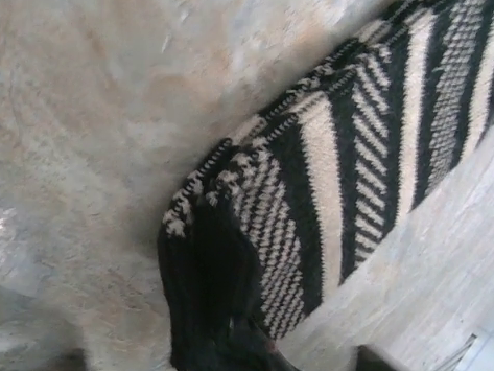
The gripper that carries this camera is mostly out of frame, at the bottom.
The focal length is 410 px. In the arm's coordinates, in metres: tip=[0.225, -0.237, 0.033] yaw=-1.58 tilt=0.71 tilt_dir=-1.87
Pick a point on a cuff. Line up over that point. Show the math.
Cuff: at (221, 361)
Where the gripper would land: (194, 342)
Offset right in the picture ~ 0.005 m
Offset up in the picture ~ -0.009 m
Picture right, in the arm's axes = (cos(yaw), sin(yaw)) = (cos(-1.58), sin(-1.58)) = (-0.009, -1.000)
Picture up, in the arm's axes = (-sin(yaw), cos(yaw)) = (1.000, -0.009)
Move = offset right * picture right + offset up * picture up = 0.005 * (-0.009, -1.000) + (-0.009) * (1.000, -0.009) = (-0.009, -0.005) m
Goal = tip + move = (0.225, -0.237) + (-0.009, -0.005) = (0.216, -0.242) m
Distance to move = sqrt((-0.009)**2 + (-0.005)**2) = 0.010 m
Lined up before the move (within 0.02 m)? 0.010 < 0.02, so yes
